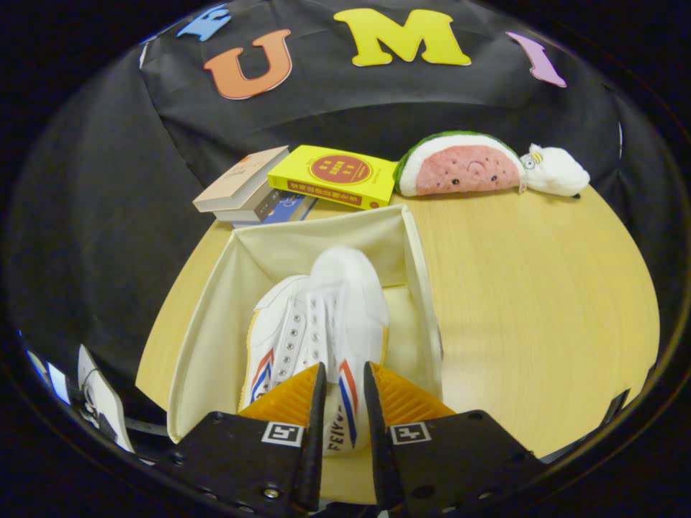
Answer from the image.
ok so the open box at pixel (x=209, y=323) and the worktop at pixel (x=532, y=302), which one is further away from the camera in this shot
worktop
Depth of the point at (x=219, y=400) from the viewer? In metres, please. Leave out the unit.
0.159
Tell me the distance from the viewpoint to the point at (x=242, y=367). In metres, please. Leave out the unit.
0.213
